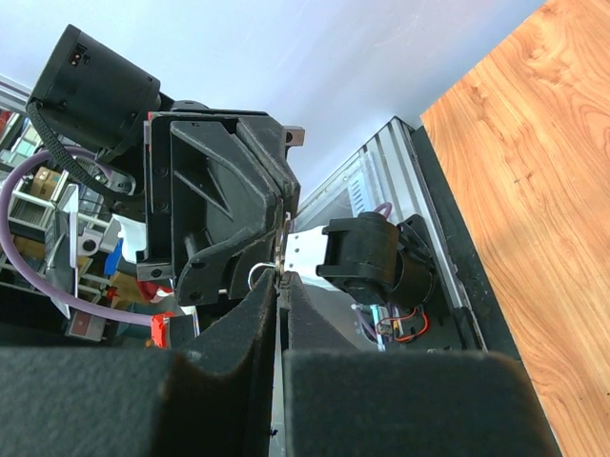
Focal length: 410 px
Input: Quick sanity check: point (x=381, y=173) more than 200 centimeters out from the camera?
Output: No
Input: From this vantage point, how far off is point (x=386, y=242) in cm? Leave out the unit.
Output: 42.1
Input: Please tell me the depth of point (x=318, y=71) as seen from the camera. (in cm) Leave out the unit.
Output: 62.0
